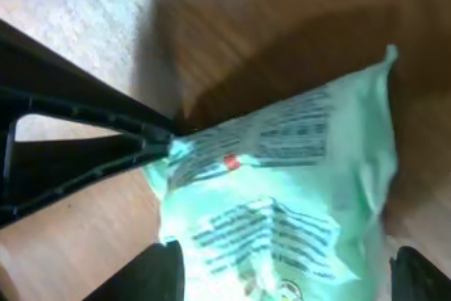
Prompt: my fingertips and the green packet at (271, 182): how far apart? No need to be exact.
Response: 3 cm

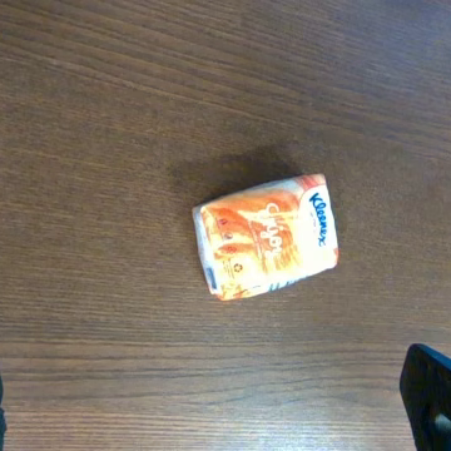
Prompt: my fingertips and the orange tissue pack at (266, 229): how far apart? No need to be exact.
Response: 13 cm

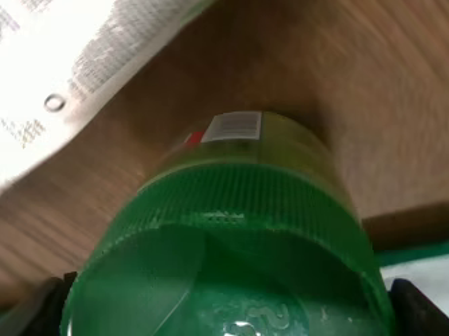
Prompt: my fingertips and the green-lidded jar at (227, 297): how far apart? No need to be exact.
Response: 2 cm

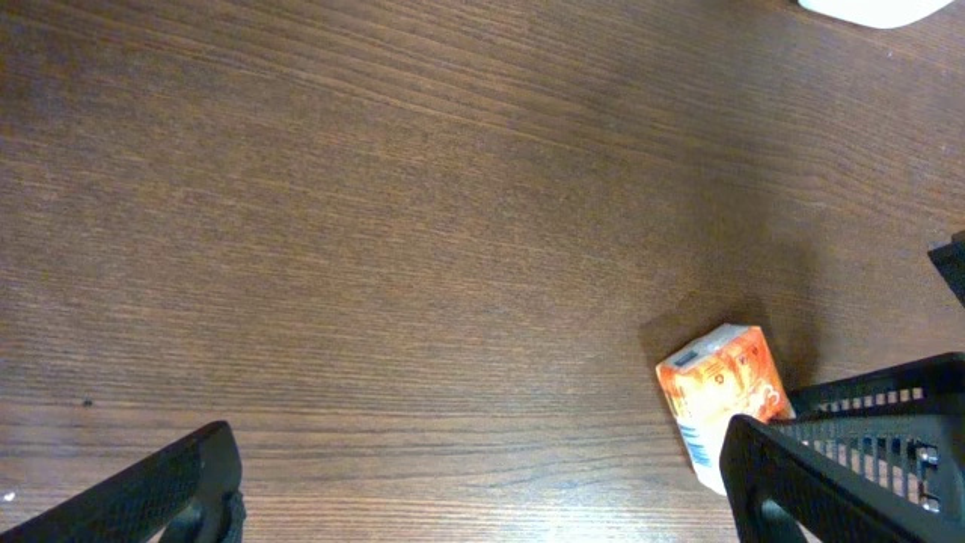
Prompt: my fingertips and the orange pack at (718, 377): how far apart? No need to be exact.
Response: 18 cm

